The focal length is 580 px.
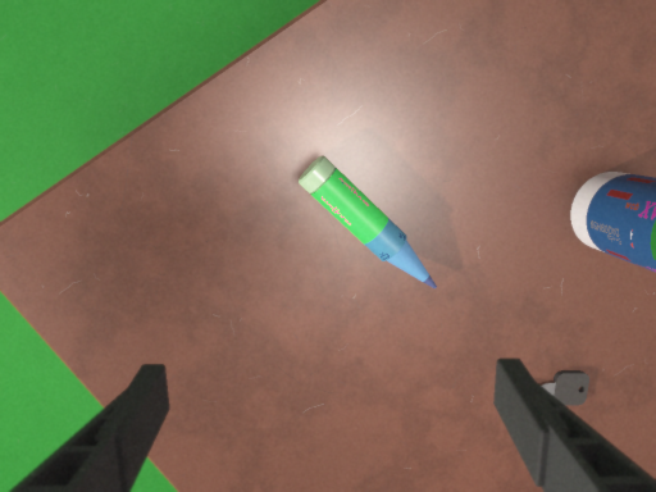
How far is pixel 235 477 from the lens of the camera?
318 millimetres

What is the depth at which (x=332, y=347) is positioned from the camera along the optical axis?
308 mm

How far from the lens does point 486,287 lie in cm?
31.1

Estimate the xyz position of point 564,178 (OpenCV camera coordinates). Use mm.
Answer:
(124, -35, 303)

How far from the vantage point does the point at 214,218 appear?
28.5cm

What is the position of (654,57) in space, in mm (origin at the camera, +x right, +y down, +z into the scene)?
(167, -97, 294)

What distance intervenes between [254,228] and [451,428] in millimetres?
160

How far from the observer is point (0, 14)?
86.6cm

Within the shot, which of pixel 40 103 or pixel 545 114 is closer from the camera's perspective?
pixel 545 114

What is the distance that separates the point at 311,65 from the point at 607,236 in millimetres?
164

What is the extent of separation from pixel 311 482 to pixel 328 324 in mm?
94

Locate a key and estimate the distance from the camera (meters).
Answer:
[569,386], 0.326 meters

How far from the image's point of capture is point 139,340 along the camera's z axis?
0.294 m

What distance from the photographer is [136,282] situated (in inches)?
11.33

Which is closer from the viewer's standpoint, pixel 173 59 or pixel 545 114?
pixel 545 114

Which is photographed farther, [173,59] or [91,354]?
[173,59]

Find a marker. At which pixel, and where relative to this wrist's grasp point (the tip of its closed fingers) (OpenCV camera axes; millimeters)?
(361,217), offset (15, -47, 136)

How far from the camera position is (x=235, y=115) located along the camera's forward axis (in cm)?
27.6

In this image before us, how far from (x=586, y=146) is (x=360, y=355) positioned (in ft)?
0.530
